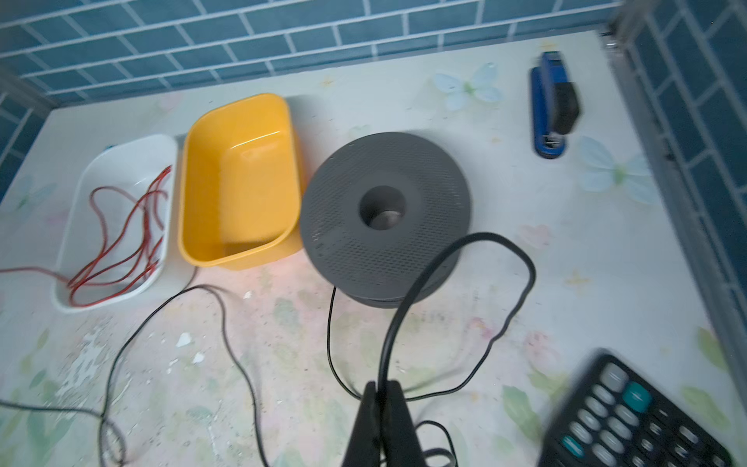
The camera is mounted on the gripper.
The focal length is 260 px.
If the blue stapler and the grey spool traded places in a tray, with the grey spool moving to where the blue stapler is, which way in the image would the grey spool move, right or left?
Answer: right
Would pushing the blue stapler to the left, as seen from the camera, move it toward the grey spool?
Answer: yes
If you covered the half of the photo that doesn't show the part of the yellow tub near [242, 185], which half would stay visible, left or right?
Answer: left
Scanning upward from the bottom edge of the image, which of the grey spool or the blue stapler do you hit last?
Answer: the blue stapler
